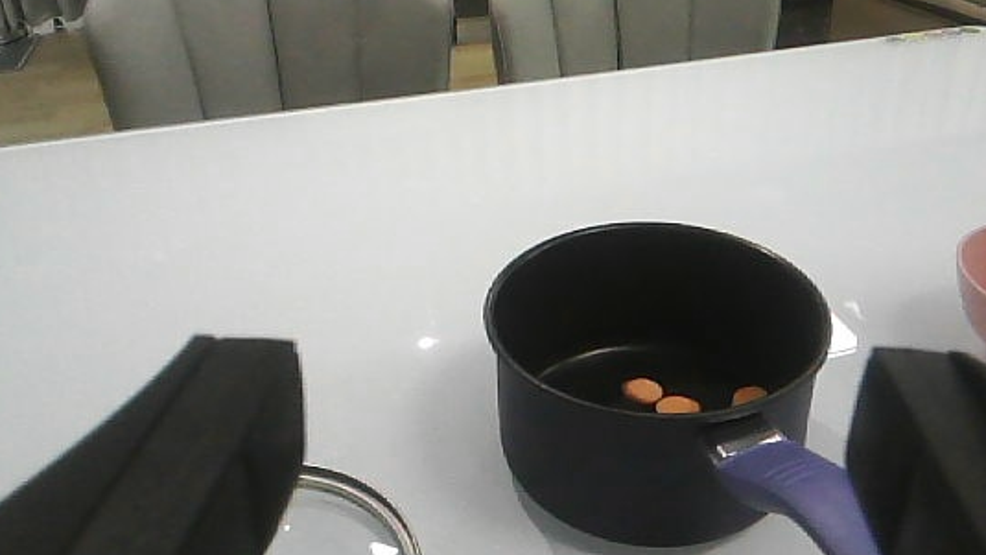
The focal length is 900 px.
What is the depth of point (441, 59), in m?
1.330
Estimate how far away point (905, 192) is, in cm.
75.6
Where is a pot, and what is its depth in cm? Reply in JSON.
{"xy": [686, 308], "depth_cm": 52.8}
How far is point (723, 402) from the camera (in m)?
0.506
